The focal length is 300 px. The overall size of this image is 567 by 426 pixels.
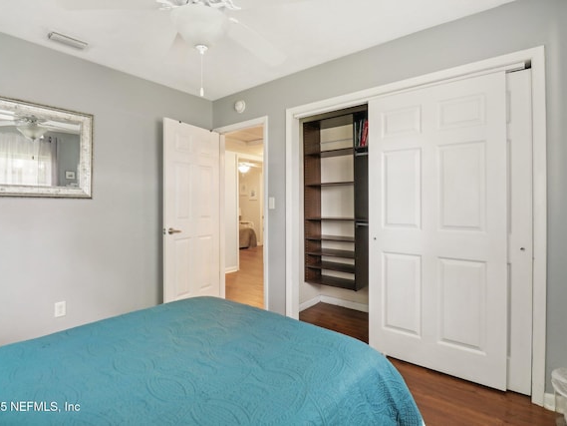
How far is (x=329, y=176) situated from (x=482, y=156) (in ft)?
6.23

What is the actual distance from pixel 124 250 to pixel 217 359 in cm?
224

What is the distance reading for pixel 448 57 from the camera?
2.04 m

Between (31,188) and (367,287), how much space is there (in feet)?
10.8

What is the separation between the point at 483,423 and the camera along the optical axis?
1613mm

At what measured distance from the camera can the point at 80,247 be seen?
2590 millimetres

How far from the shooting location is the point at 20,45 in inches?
89.6

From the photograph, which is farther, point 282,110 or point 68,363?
point 282,110

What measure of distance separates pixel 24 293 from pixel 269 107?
2.63 metres

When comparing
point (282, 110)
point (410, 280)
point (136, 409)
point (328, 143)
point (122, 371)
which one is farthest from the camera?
point (328, 143)

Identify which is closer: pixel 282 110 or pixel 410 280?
pixel 410 280

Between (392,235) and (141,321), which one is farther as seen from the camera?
(392,235)

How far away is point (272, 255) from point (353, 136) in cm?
157

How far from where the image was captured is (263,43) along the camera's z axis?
173 cm

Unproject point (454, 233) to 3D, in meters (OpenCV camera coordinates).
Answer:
(1.20, 0.15, 2.04)

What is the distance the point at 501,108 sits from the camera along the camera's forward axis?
1847 millimetres

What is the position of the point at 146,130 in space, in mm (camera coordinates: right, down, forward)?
(-1389, -844, 3045)

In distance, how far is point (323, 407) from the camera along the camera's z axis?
0.82 metres

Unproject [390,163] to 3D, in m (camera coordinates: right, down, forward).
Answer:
(0.84, -0.39, 2.32)

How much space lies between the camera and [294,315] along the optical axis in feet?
9.63

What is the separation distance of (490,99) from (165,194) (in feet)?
9.18

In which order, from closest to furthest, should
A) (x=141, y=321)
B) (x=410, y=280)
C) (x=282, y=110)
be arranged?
(x=141, y=321)
(x=410, y=280)
(x=282, y=110)

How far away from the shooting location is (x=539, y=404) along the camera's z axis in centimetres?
174
